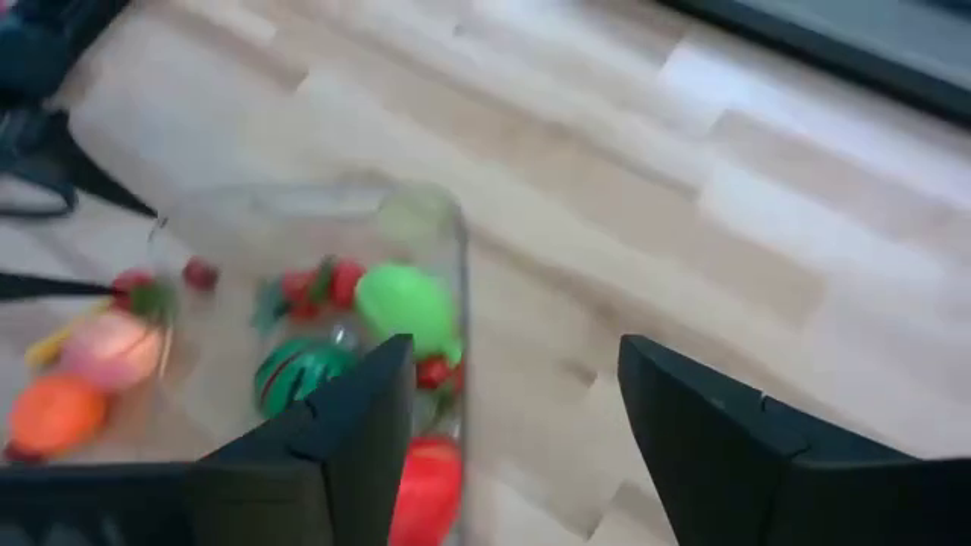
Is the red tomato at column 349, row 272 on the left or right of the gripper as seen in the photo?
Options: left | right
left
I need to line up with the lime-green fruit at column 402, row 298. How far sideways?
Options: right 0.060 metres | left 0.060 metres
left 0.060 metres
Forward gap along the gripper's pointing direction between gripper tips and the lime-green fruit at column 402, row 298?
Options: 0.035 metres | 0.103 metres | 0.176 metres | 0.061 metres
0.176 metres
Relative to the gripper, how far over to the left or right is the striped watermelon at column 308, row 361?
Options: right 0.111 metres | left 0.111 metres
left 0.111 metres
Along the approach axis only, how far from the fingertips to the striped watermelon at column 308, row 361?
Options: 0.244 metres | 0.400 metres | 0.090 metres | 0.148 metres
0.148 metres
Does the TCP fall short of the red tomato at column 349, row 272 after 0.4 metres along its heading?
Options: Yes | No
No
wrist view, how much up or down to line the jaws with the striped watermelon at column 308, row 361?
Options: up 0.092 metres | down 0.092 metres
down 0.092 metres
